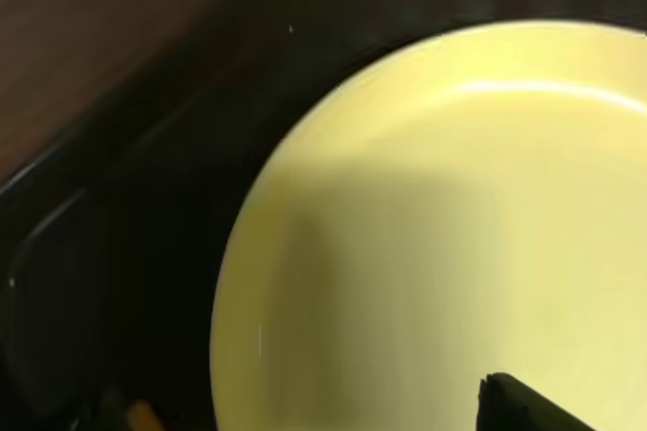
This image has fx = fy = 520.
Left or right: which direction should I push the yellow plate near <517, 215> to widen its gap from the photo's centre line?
right
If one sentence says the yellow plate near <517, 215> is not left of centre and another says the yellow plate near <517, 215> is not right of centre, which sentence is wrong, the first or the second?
the second
